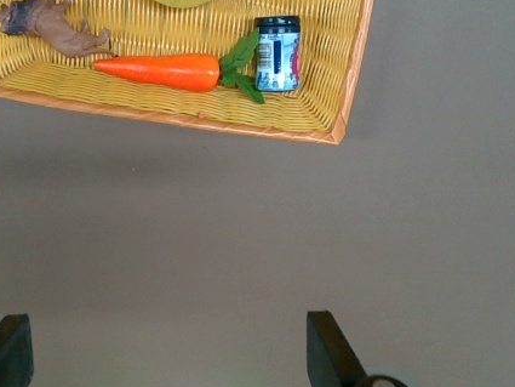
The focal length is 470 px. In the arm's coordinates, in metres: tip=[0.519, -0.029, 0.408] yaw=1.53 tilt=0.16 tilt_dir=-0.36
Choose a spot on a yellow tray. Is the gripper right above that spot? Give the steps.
Yellow tray: at (162, 115)
Where the gripper would land: (204, 116)
Error right in the picture ≈ -0.044 m
Error up in the picture ≈ 0.002 m
Picture right, in the arm's axes = (cos(yaw), sin(yaw)) = (cos(1.53), sin(1.53)) = (0.041, 0.999)
Picture up, in the arm's axes = (-sin(yaw), cos(yaw)) = (-0.999, 0.041)
Move = error right · picture right + error up · picture up = -0.044 · (0.041, 0.999) + 0.002 · (-0.999, 0.041) = (-0.004, -0.044) m
Goal = tip + move = (0.519, -0.029) + (-0.004, -0.044) = (0.515, -0.073) m
Distance to move = √((-0.004)² + (-0.044)²) = 0.044 m
Lined up (within 0.02 m)? 0.044 ≥ 0.02, so no
